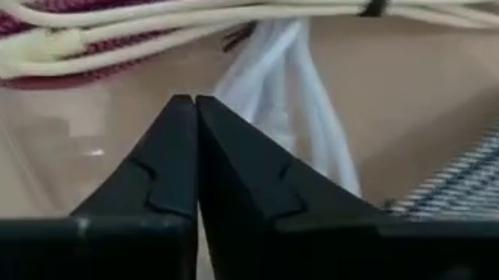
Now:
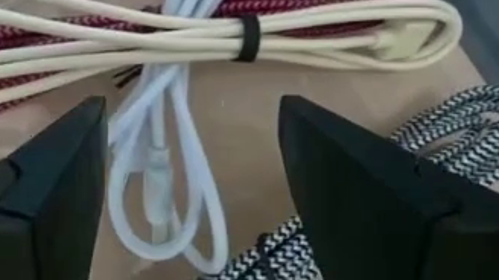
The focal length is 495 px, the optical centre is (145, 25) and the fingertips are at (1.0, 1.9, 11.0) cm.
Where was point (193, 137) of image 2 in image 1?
[321, 97]
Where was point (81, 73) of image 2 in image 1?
[199, 31]
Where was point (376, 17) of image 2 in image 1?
out of view
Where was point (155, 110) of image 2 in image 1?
[277, 69]
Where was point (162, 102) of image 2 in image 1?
[283, 60]
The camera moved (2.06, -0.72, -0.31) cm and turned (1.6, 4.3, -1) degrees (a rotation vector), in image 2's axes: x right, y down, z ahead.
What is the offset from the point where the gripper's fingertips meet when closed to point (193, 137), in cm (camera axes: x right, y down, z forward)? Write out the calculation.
In image 1: (321, 97)
Lens distortion: small
Without the rotation = (321, 97) rotated by (-1.6, -4.3, 1) degrees = (279, 112)
Parallax in x = 279 - 193 = 86 px
Pixels from centre = 279 - 145 = 134 px
Depth = (focal length * move right - pixels from centre * move ahead) / parallax = (495 * 2.06 - 134 * (-0.31)) / 86 = (1019.7 - (-41.54)) / 86 = 1061.24 / 86 = 12.3 cm
Right of the camera = (x - centre x) * depth / focal length = (193 - 145) * 12.3 / 495 = 1.2 cm
Down from the camera = (y - centre y) * depth / focal length = (137 - 25) * 12.3 / 495 = 2.8 cm
Offset = (right, down, depth) - fingertips = (1.2, 2.8, 12.3) - (1.0, 1.9, 11.0) = (0.2, 0.9, 1.3) cm
Between the fingers? maybe
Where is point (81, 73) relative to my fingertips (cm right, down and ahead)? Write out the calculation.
In image 1: (199, 31)
Lens distortion: small
Without the rotation = (199, 31) rotated by (-1.6, -4.3, 1) degrees = (161, 45)
Parallax in x = 161 - 81 = 80 px
Pixels from centre = 161 - 145 = 16 px
Depth = (focal length * move right - pixels from centre * move ahead) / parallax = (495 * 2.06 - 16 * (-0.31)) / 80 = (1019.7 - (-4.96)) / 80 = 1024.66 / 80 = 12.8 cm
Right of the camera = (x - centre x) * depth / focal length = (81 - 145) * 12.8 / 495 = -1.7 cm
Down from the camera = (y - centre y) * depth / focal length = (73 - 25) * 12.8 / 495 = 1.2 cm
Offset = (right, down, depth) - fingertips = (-1.7, 1.2, 12.8) - (1.0, 1.9, 11.0) = (-2.7, -0.7, 1.8) cm
Between the fingers? no
